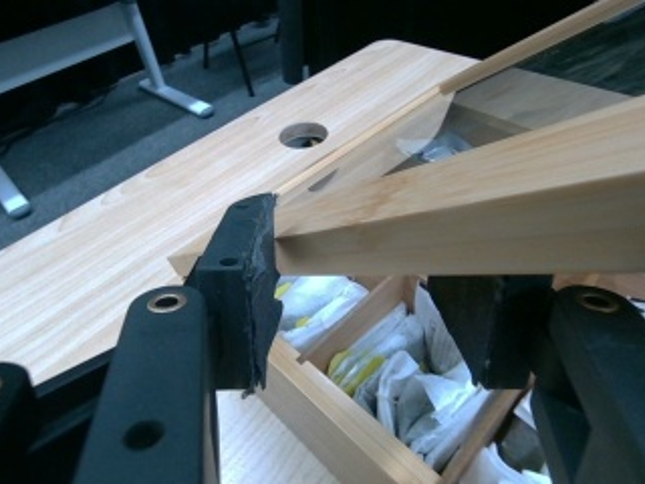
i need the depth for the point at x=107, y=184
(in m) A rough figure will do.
1.54m

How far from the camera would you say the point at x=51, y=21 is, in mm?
1706mm

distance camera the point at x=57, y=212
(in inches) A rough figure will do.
57in

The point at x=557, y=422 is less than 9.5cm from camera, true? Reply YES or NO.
YES

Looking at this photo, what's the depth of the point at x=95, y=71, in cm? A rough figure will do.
200cm

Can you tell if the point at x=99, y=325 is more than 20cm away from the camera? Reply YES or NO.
YES

